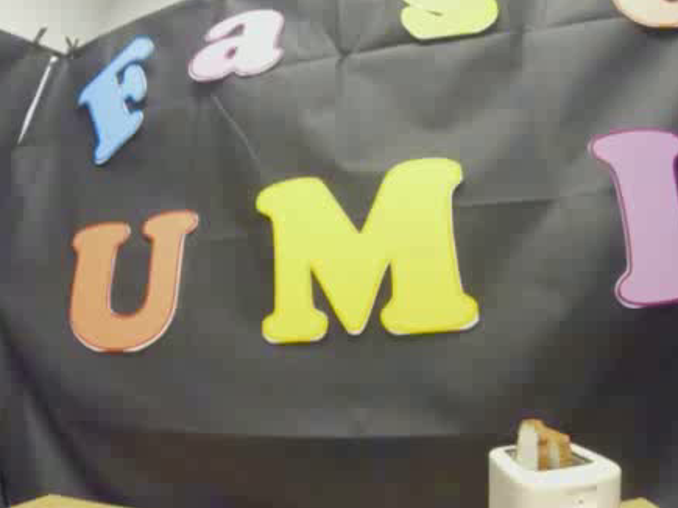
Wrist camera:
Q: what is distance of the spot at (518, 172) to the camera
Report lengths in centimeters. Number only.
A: 70.0
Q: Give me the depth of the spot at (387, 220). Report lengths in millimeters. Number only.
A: 761
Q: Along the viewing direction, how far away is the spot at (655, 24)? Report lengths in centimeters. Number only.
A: 62.1
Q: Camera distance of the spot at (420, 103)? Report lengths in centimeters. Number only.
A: 79.4
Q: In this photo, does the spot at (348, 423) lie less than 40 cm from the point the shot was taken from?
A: no
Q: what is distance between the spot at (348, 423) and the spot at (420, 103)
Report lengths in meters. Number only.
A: 0.573
